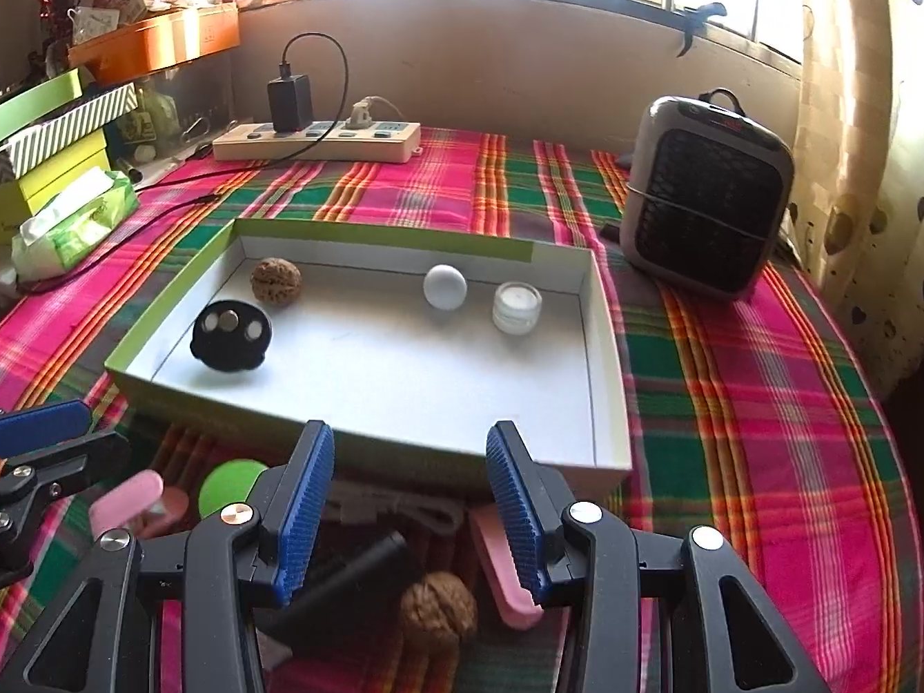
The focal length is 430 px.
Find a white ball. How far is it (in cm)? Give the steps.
Location: (444, 287)
Edges: (445, 264), (445, 310)
Apparent size = 310 − 264 = 46 px
Actual size ≈ 2.7 cm
Distance = focal length × actual size / apparent size = 430 × 2.7 / 46 = 25.2 cm
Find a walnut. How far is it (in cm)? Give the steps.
Location: (275, 277)
Edges: (276, 257), (276, 308)
Apparent size = 308 − 257 = 51 px
Actual size ≈ 3.0 cm
Distance = focal length × actual size / apparent size = 430 × 3.0 / 51 = 25.3 cm
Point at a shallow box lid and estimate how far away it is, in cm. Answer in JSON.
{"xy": [368, 449], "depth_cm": 15.3}
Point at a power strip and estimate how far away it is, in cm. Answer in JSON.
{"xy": [364, 148], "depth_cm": 42.6}
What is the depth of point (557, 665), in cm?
11.1
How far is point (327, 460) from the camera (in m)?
0.109
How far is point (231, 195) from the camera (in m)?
0.388
